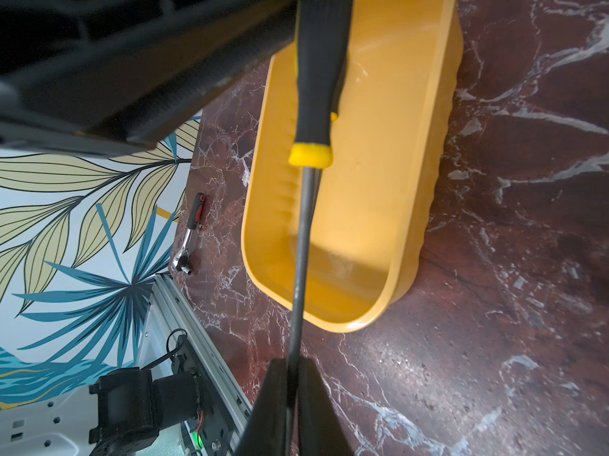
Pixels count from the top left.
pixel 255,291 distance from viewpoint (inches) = 13.5
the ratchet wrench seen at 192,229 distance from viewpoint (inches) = 18.8
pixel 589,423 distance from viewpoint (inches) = 5.6
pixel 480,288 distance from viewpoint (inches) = 7.0
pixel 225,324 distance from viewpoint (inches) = 15.2
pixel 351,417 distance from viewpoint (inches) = 9.1
